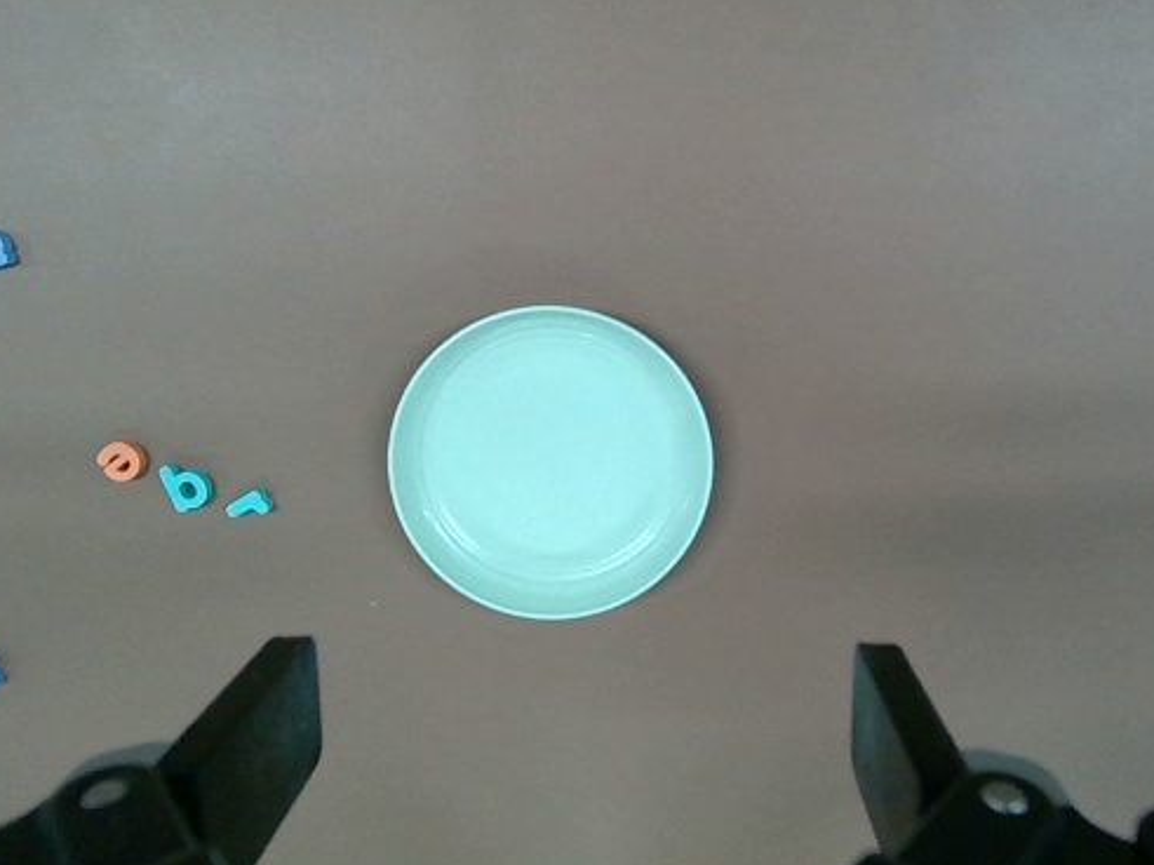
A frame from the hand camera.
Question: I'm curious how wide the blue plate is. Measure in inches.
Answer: 7.8 inches

